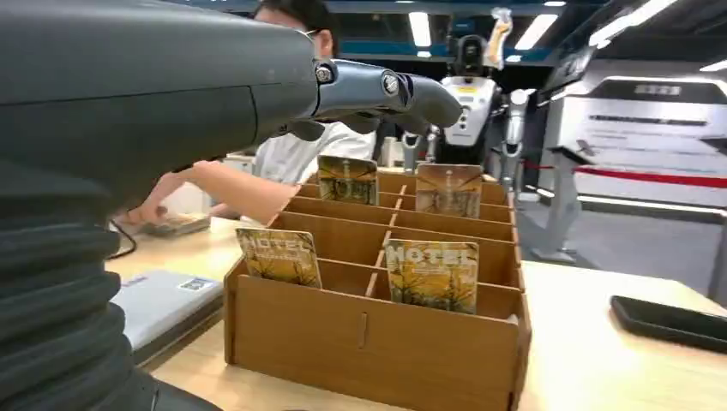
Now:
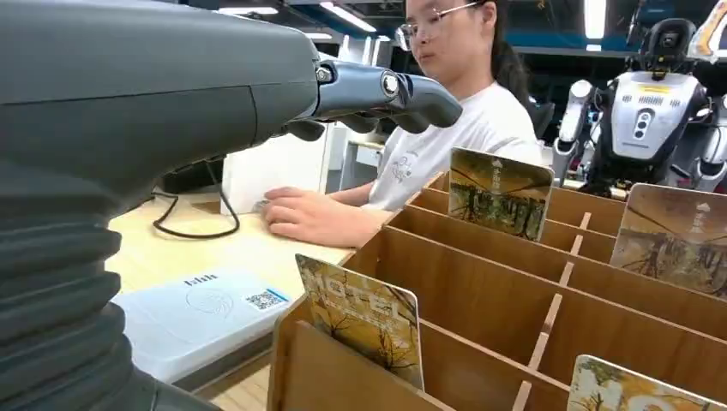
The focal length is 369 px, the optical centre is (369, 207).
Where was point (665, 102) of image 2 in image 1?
[475, 100]
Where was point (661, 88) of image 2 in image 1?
[471, 89]
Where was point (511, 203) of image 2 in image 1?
[358, 185]
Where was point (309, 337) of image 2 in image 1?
[247, 283]
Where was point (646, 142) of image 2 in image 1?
[469, 132]
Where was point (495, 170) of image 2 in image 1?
[345, 166]
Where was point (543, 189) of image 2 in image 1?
[373, 173]
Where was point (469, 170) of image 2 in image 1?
[330, 168]
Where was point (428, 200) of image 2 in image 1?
[306, 191]
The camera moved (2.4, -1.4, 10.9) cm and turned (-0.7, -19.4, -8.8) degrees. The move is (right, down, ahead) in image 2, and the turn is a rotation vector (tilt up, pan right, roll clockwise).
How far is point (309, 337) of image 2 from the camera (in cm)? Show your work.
Match in image 1: (247, 283)
Lens distortion: small
With the camera's turn undone = (247, 283) rotated by (0.7, 19.4, 8.8) degrees = (367, 265)
Disparity in y = 265 - 337 = -72 px
Pixels from centre = 265 - 207 = 58 px
Depth = (focal length * move down - pixels from centre * move ahead) / disparity = (369 * (-1.4) - 58 * 10.9) / (-72) = (-516.6 - 632.2) / (-72) = -1148.8 / (-72) = 16.0 cm
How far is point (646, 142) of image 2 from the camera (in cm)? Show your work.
Match in image 1: (469, 132)
Lens distortion: small
With the camera's turn undone = (469, 132) rotated by (0.7, 19.4, 8.8) degrees = (637, 143)
Disparity in x = 637 - 646 = -9 px, too small to triangulate
Depth by eye ~ 140.2 cm
